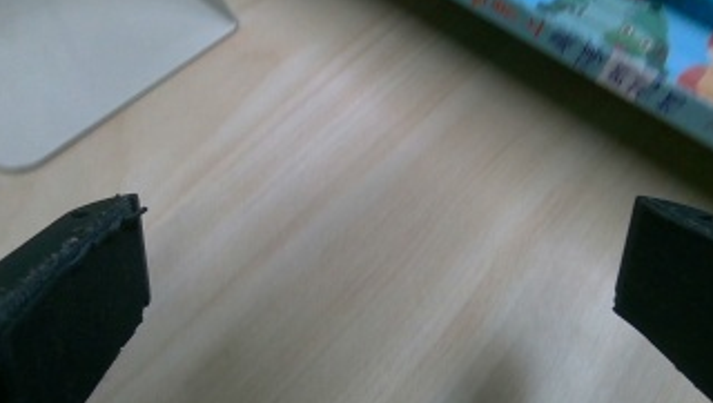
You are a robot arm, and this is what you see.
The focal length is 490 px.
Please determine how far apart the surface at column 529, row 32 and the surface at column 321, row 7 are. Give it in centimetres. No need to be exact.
8 cm.

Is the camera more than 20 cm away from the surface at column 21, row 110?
No.

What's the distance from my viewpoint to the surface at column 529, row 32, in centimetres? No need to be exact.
13 cm.

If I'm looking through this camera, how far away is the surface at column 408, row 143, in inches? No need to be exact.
6 in.

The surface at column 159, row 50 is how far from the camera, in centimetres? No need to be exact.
15 cm.

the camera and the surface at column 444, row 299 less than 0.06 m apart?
No.

